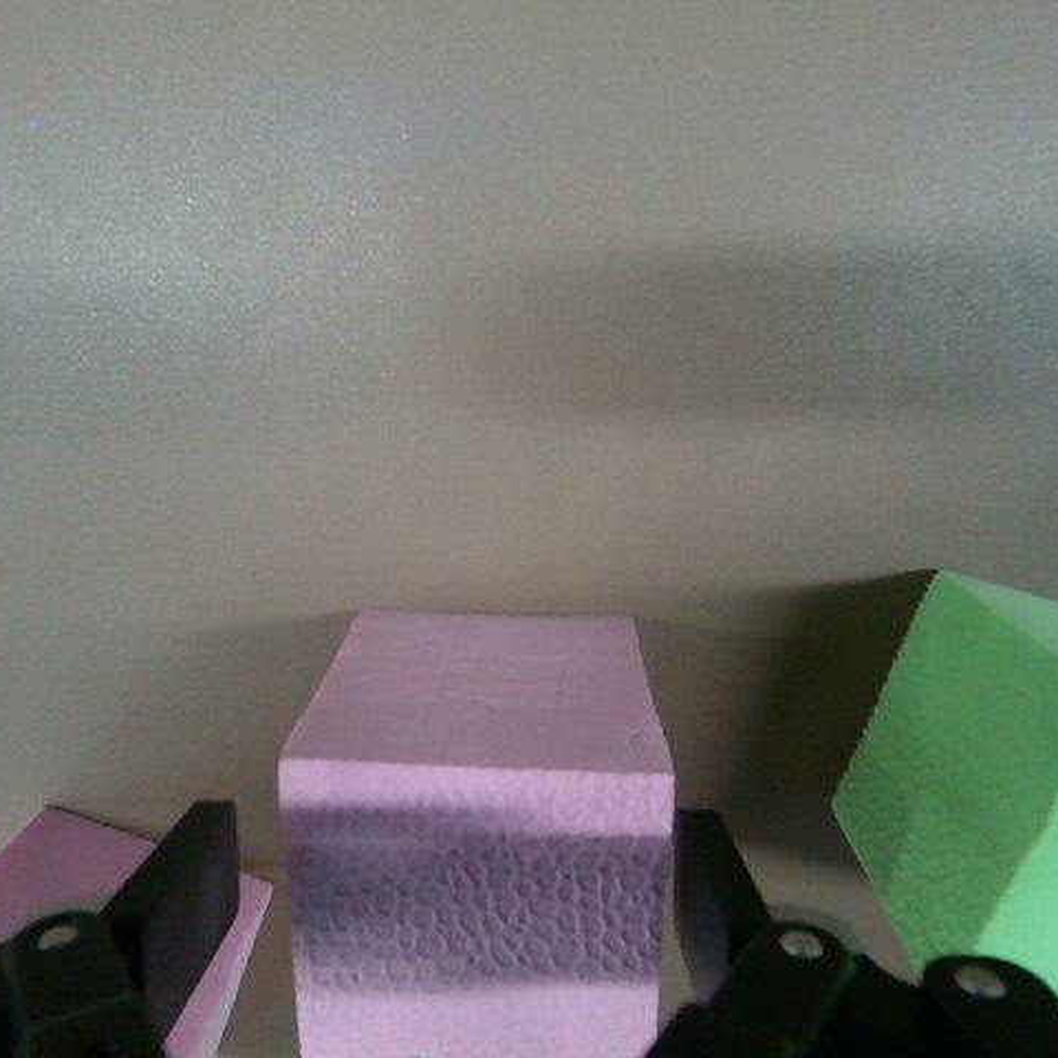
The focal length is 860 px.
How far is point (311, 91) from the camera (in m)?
0.16
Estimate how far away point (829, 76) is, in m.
0.15
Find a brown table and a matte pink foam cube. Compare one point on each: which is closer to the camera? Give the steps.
Brown table: at (459, 331), depth ≈ 17.1 cm
Matte pink foam cube: at (477, 871), depth ≈ 13.2 cm
Compare the depths: 13.2 < 17.1
Closer: matte pink foam cube
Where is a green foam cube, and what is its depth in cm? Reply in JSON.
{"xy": [1045, 783], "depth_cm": 13.0}
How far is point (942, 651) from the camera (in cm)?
16.9
